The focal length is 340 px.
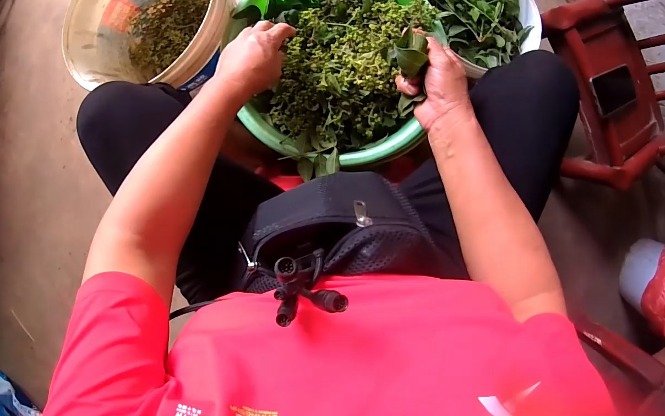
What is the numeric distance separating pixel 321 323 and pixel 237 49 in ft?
1.124

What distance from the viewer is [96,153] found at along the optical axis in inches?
13.15

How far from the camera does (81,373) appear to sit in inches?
5.74

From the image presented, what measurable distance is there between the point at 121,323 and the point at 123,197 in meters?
0.117

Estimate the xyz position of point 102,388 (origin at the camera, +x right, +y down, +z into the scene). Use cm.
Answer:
(-13.4, 10.5, 14.3)

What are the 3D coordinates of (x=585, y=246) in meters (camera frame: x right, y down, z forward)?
(0.780, 0.094, 0.817)

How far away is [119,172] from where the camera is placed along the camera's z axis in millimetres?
340

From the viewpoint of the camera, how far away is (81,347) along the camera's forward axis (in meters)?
0.160

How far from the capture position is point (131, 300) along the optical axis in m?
0.199

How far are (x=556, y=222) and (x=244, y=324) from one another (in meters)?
0.972

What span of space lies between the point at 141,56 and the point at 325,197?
1.967 feet

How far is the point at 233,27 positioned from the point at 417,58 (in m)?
0.294

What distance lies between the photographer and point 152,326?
20.5 cm

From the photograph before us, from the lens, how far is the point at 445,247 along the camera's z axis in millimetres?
356

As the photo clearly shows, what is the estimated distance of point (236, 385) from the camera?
165 mm

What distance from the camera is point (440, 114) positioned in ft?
1.130

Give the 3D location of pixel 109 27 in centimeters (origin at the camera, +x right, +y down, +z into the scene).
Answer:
(-43.6, -38.2, 50.3)
